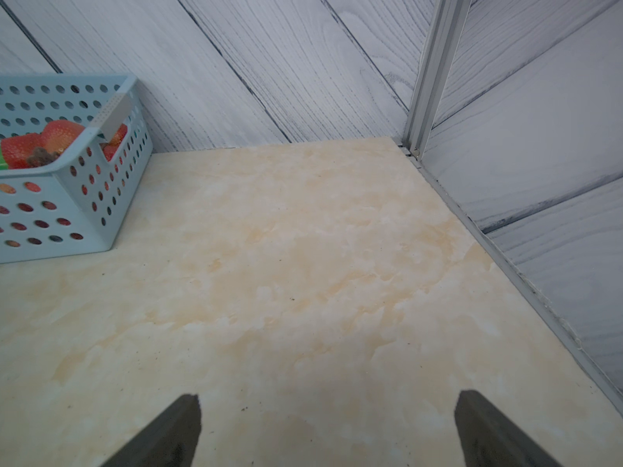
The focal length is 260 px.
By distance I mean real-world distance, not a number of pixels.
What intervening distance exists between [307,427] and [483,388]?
12.1 centimetres

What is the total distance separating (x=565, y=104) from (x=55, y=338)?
0.470m

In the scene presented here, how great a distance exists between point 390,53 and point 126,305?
424 millimetres

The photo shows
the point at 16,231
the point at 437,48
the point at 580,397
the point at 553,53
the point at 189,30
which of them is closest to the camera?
the point at 580,397

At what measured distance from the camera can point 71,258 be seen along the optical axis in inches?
9.82

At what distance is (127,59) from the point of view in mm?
330

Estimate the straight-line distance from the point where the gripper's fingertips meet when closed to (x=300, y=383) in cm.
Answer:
8.7

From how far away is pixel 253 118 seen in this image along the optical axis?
39.9cm

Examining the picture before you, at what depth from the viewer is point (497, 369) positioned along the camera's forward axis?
17.6 cm

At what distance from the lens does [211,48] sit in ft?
1.107

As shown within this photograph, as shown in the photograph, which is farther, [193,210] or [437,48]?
[437,48]

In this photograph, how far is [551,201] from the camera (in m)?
0.255

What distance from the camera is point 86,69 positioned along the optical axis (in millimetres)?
329

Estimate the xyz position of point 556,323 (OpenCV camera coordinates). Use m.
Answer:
(0.211, 0.072, 0.210)

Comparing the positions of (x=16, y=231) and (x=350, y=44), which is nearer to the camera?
(x=16, y=231)

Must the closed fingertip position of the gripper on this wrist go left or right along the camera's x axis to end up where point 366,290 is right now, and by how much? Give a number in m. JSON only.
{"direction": "right", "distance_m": 0.042}

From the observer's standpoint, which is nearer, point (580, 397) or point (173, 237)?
point (580, 397)

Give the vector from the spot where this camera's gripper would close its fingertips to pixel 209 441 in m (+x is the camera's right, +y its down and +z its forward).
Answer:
(-0.064, 0.056, 0.055)

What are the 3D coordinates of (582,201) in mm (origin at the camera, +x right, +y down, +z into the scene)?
(251, -27, 230)

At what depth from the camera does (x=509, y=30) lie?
0.290 m

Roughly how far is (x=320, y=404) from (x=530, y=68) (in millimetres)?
366

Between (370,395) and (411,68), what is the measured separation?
420 mm

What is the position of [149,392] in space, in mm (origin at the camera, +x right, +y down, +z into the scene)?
(-104, 96, 169)

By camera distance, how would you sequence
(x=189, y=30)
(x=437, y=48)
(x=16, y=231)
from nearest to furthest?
(x=16, y=231) < (x=189, y=30) < (x=437, y=48)

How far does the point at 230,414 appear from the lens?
15.7cm

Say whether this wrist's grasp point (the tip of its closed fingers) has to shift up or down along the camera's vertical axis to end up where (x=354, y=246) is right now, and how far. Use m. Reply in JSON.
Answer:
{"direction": "up", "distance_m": 0.043}

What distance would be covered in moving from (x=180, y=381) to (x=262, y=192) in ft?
0.680
